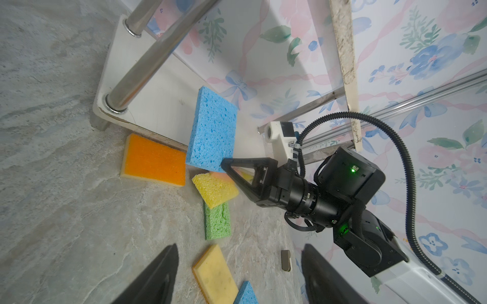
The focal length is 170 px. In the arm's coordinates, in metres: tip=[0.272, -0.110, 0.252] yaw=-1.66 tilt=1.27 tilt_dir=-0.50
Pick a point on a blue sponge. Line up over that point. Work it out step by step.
Blue sponge: pixel (212, 140)
Where the gripper would land: (83, 271)
Error right in the picture ≈ 0.054 m
Error up in the picture ≈ 0.155 m
Picture right, in the arm's axes = (cos(yaw), sin(yaw)) = (cos(-1.66), sin(-1.66)) = (-0.089, -0.996)
Picture up, in the arm's axes = (-sin(yaw), cos(yaw)) = (0.996, -0.089)
Move = error right × picture right + error up × picture up = 0.054 × (-0.089, -0.996) + 0.155 × (0.996, -0.089) = (0.150, -0.068) m
Goal = tip + move = (0.272, -0.110) + (0.150, -0.068) = (0.422, -0.178) m
Distance to move = √(0.150² + (-0.068)²) = 0.165 m
Already lined up (within 0.02 m)? 0.165 ≥ 0.02, so no
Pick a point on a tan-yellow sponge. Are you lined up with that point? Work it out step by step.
Tan-yellow sponge: pixel (217, 189)
Where the gripper would land: (83, 271)
Error right in the picture ≈ 0.180 m
Error up in the picture ≈ 0.155 m
Picture right, in the arm's axes = (cos(yaw), sin(yaw)) = (cos(-1.66), sin(-1.66)) = (-0.089, -0.996)
Picture up, in the arm's axes = (-sin(yaw), cos(yaw)) = (0.996, -0.089)
Move = error right × picture right + error up × picture up = 0.180 × (-0.089, -0.996) + 0.155 × (0.996, -0.089) = (0.138, -0.193) m
Goal = tip + move = (0.272, -0.110) + (0.138, -0.193) = (0.410, -0.303) m
Distance to move = √(0.138² + (-0.193)²) = 0.237 m
Lined up (within 0.02 m)? 0.237 ≥ 0.02, so no
